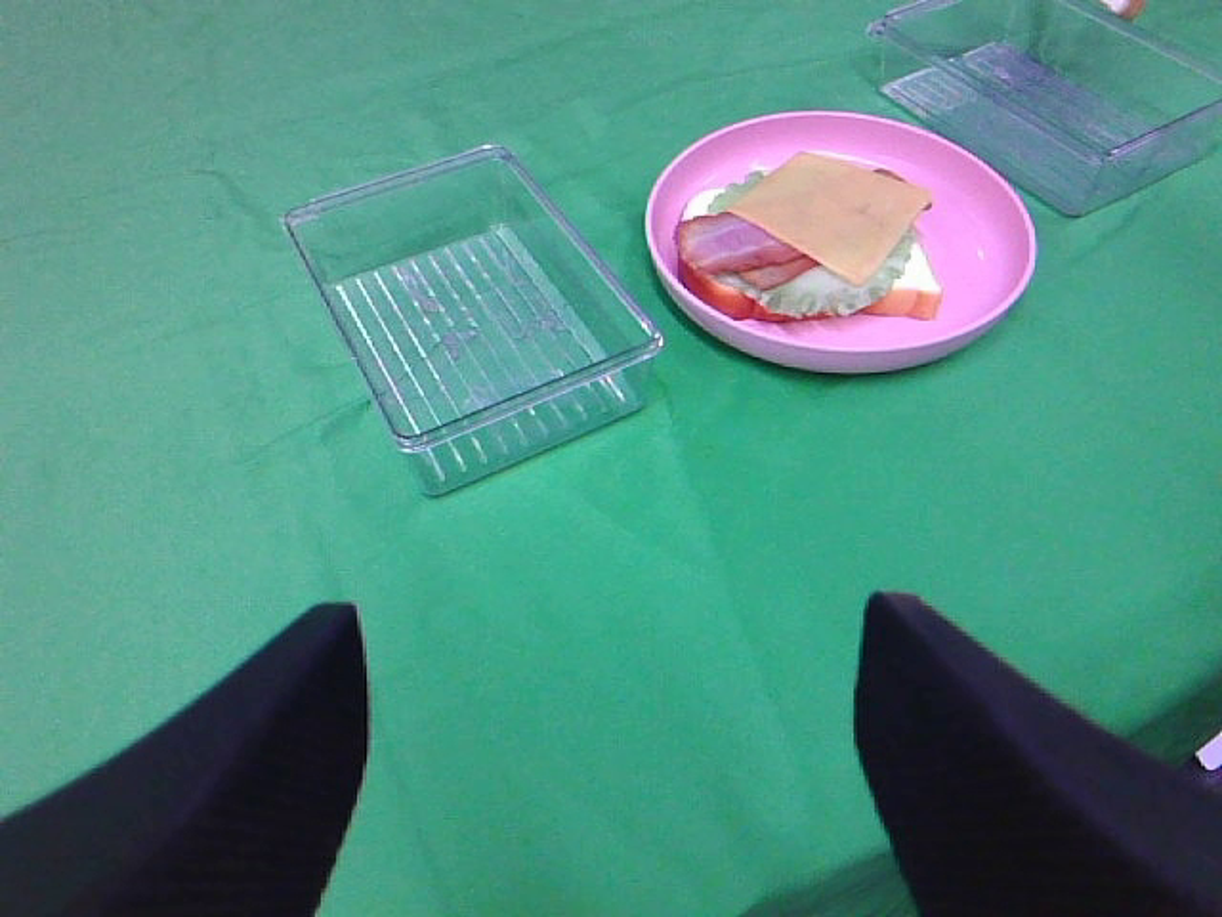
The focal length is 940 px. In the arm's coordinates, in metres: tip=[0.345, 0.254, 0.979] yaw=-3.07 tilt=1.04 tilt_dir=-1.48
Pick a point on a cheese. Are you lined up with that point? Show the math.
Cheese: pixel (825, 205)
Going straight down, the gripper lands: below the picture
Gap right in the picture ≈ 0.119 m
Gap up in the picture ≈ 0.365 m
Picture right, in the arm's axes = (cos(yaw), sin(yaw)) = (cos(-3.07), sin(-3.07)) = (-0.997, -0.072)
Picture up, in the arm's axes = (-sin(yaw), cos(yaw)) = (0.072, -0.997)
Move = gap right · picture right + gap up · picture up = 0.119 · (-0.997, -0.072) + 0.365 · (0.072, -0.997) = (-0.092, -0.372) m
New position = tip + move = (0.345, 0.254) + (-0.092, -0.372) = (0.253, -0.118) m
Distance to move = √((-0.092)² + (-0.372)²) = 0.383 m
Lined up (within 0.02 m)? 0.383 ≥ 0.02, so no
